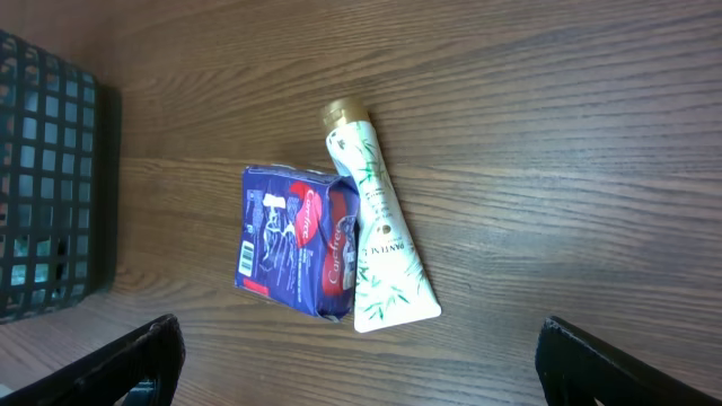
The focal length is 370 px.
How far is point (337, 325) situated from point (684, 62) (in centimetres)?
36.2

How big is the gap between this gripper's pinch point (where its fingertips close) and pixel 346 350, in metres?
0.29

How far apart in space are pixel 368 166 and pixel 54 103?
0.46m

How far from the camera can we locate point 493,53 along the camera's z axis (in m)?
0.33

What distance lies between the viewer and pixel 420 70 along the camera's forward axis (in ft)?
1.17

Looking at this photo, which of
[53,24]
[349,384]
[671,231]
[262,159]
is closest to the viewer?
[671,231]

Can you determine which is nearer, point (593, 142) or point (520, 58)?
point (593, 142)

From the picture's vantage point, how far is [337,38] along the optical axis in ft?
1.33

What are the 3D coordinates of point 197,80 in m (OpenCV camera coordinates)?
(-0.220, -0.166, 0.501)

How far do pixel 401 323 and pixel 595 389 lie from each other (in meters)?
0.28

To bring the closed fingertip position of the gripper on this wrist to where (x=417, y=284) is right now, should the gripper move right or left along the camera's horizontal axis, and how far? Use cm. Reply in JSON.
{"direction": "right", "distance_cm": 5.2}

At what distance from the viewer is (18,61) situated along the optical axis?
1.491ft

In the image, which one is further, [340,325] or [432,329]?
[340,325]

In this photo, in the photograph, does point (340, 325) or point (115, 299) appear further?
point (115, 299)

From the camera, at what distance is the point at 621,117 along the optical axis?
0.28 meters

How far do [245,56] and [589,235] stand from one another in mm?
427

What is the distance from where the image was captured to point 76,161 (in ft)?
1.66

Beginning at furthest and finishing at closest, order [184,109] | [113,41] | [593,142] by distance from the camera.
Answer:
[113,41] > [184,109] > [593,142]

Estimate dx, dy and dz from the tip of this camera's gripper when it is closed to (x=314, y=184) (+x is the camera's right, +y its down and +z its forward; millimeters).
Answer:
(-37, -49, 220)

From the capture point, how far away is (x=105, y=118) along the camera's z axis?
1.850 ft

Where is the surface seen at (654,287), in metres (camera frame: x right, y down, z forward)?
(0.215, 0.062, 0.262)

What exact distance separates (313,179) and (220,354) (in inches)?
10.54

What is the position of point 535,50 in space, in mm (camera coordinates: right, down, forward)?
(153, -130, 312)

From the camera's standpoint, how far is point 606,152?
0.28 metres

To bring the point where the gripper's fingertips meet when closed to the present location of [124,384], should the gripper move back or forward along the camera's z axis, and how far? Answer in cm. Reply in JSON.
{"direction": "back", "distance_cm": 2.2}

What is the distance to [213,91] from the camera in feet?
1.59

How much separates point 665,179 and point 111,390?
1.111 ft
